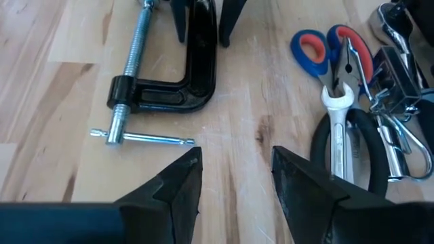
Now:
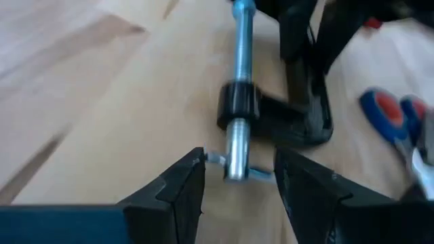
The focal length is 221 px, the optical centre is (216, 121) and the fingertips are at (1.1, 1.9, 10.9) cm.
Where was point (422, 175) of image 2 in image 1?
[329, 107]
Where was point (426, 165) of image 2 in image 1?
[333, 97]
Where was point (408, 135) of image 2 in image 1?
[329, 67]
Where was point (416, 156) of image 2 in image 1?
[325, 92]
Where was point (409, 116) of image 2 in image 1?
[331, 48]
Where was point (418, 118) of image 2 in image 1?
[339, 48]
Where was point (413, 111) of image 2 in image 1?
[336, 41]
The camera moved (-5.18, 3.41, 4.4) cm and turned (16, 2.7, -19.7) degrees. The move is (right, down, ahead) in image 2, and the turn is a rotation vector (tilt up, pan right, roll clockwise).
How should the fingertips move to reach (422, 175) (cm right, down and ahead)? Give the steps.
Match in image 1: (329, 107)
Lens distortion: small
Without the rotation = (329, 107) rotated by (-16, -2.7, 19.7) degrees = (308, 207)
Shift in x = 308 - 422 = -114 px
Pixels from centre = 308 - 216 = 92 px
Depth = (focal length * move right - pixels from centre * move ahead) / shift = (221 * (-5.18) - 92 * 4.4) / (-114) = (-1144.78 - 404.8) / (-114) = -1549.58 / (-114) = 13.6 cm
Right of the camera ≈ 12.8 cm
Down from the camera ≈ 3.4 cm
Offset = (right, down, depth) - fingertips = (12.8, 3.4, 13.6) - (1.1, 1.9, 10.9) = (11.7, 1.5, 2.7) cm
Would the fingertips close on that exact spot? no
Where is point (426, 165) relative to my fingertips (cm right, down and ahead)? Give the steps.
Match in image 1: (333, 97)
Lens distortion: small
Without the rotation = (333, 97) rotated by (-16, -2.7, 19.7) degrees = (314, 198)
Shift in x = 314 - 426 = -112 px
Pixels from centre = 314 - 216 = 98 px
Depth = (focal length * move right - pixels from centre * move ahead) / shift = (221 * (-5.18) - 98 * 4.4) / (-112) = (-1144.78 - 431.2) / (-112) = -1575.98 / (-112) = 14.1 cm
Right of the camera ≈ 13.6 cm
Down from the camera ≈ 2.8 cm
Offset = (right, down, depth) - fingertips = (13.6, 2.8, 14.1) - (1.1, 1.9, 10.9) = (12.5, 0.9, 3.2) cm
Would the fingertips close on that exact spot? no
